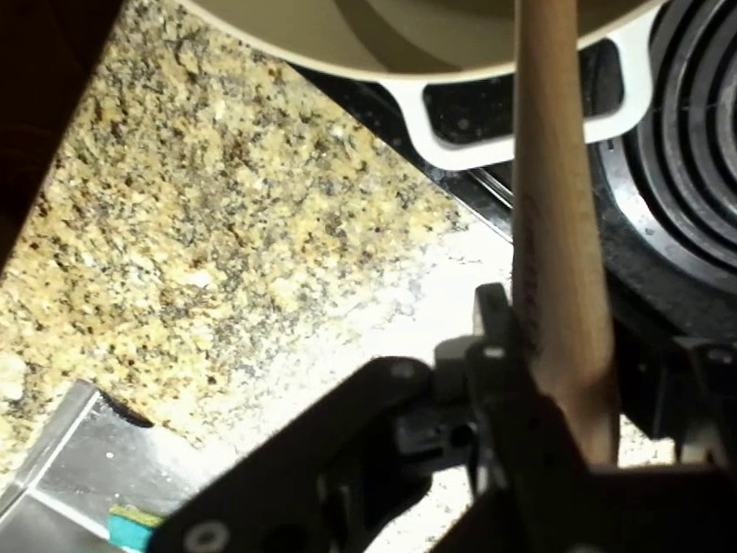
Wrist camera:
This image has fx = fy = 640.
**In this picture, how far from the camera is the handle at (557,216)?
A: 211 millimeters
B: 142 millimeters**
B

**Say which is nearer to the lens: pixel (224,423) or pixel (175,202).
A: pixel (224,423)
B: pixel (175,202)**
B

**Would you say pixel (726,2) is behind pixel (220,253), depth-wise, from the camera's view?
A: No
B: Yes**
A

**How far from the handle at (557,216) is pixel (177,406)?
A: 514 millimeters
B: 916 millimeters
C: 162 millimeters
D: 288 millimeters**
A

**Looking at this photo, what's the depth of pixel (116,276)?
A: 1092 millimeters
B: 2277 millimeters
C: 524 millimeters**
C

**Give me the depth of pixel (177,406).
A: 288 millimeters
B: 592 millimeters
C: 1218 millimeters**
B

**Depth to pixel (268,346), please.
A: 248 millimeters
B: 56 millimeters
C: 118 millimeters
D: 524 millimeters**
D

